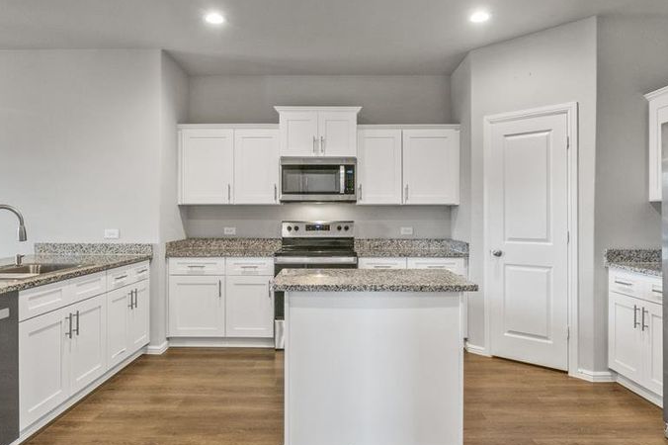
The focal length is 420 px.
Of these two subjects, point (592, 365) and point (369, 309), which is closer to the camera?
point (369, 309)

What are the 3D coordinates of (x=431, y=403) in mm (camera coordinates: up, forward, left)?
(-947, 2223, -507)

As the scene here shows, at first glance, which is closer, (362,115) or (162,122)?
(162,122)

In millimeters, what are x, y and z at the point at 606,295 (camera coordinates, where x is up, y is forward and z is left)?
(-568, 3351, -2135)

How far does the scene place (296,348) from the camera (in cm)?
222

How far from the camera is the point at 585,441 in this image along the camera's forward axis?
245 cm

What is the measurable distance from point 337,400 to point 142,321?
2.35 m

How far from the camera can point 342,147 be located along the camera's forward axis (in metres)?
4.35

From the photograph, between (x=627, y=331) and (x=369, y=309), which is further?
(x=627, y=331)

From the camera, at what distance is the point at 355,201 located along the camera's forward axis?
4.41 meters

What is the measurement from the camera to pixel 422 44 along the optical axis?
3.87 metres

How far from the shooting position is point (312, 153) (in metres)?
4.34

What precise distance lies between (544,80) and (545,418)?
2608 mm

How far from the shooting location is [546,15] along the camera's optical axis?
3277 mm

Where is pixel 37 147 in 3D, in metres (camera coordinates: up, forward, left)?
(0.70, 3.89, 2.79)

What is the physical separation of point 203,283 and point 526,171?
3.15 metres

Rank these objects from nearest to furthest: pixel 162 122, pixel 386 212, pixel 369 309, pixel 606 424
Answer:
pixel 369 309 < pixel 606 424 < pixel 162 122 < pixel 386 212

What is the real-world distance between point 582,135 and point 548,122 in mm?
285

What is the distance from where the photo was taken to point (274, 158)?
442 cm

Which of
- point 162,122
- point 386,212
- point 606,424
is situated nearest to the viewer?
point 606,424

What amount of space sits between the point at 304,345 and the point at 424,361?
2.06ft

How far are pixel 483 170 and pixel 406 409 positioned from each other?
246 centimetres

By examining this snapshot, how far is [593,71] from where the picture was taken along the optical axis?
3317 millimetres
